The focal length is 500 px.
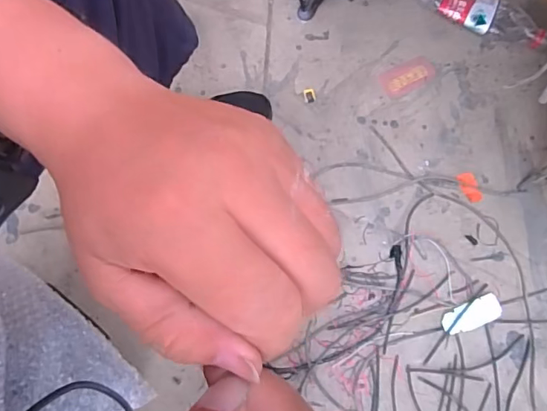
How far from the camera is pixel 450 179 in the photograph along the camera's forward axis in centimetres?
78.9

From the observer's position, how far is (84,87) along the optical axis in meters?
0.176

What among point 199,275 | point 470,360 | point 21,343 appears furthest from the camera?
point 470,360

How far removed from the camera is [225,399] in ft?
0.515

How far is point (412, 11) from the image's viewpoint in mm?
838

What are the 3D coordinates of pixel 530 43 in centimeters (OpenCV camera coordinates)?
(42.8, -26.9, 82.3)

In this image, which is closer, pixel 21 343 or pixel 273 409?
pixel 273 409

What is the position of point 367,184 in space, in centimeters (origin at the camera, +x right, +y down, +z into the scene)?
(15.0, -3.4, 78.9)

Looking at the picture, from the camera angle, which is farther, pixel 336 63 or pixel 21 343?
pixel 336 63

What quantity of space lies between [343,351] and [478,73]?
0.506 meters

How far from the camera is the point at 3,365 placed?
489mm

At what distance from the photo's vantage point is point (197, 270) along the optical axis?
13.6 cm

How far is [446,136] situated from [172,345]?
0.741 m

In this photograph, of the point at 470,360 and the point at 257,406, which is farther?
the point at 470,360

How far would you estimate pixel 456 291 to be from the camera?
0.751 meters

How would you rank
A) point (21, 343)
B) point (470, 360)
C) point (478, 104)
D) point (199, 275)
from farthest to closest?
1. point (478, 104)
2. point (470, 360)
3. point (21, 343)
4. point (199, 275)

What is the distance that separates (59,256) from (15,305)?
0.241 m

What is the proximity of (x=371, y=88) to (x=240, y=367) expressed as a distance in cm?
73.2

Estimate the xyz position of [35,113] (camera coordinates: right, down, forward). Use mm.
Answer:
(-85, -33, 177)

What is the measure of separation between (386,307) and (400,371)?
94mm

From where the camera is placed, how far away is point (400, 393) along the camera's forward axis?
2.371ft

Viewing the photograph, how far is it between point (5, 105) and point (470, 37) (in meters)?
0.824

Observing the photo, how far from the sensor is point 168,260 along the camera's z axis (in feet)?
0.452
